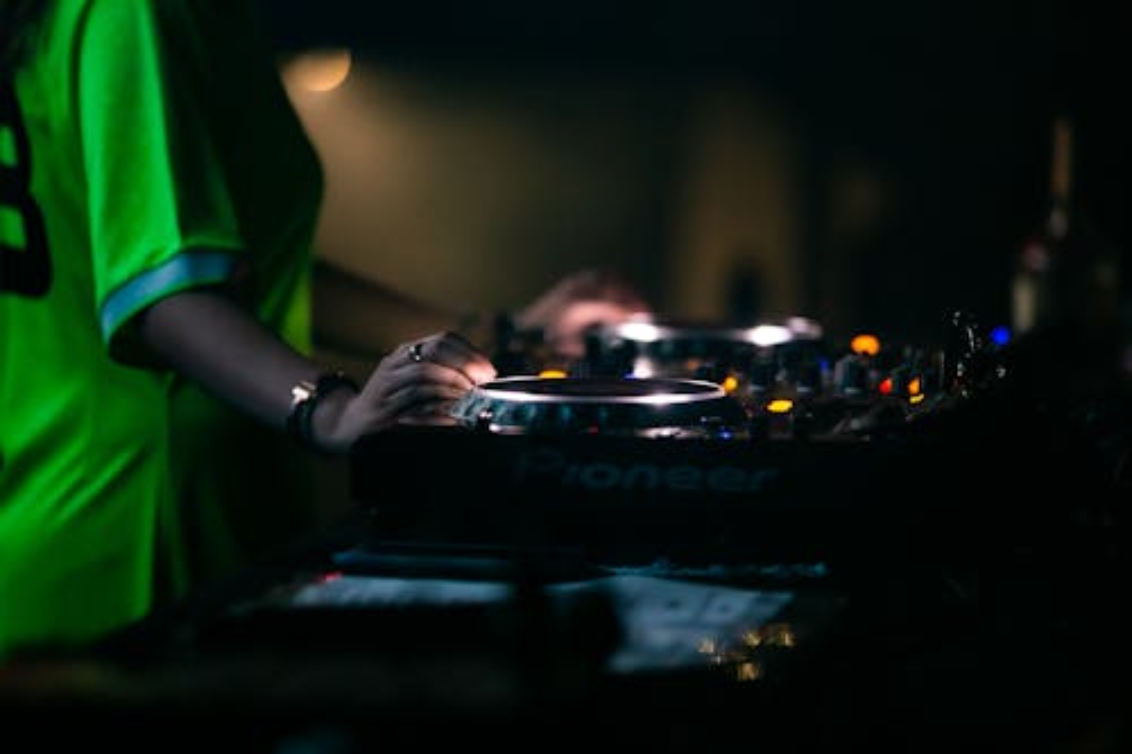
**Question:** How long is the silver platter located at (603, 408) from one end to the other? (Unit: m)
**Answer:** Approx. 0.190 m

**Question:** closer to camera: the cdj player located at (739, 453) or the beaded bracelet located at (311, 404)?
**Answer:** The cdj player

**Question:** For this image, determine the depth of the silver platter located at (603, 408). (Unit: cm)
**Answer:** Approx. 157.4 cm

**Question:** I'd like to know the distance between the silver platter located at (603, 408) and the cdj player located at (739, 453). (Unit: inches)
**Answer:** Approx. 4.5 in

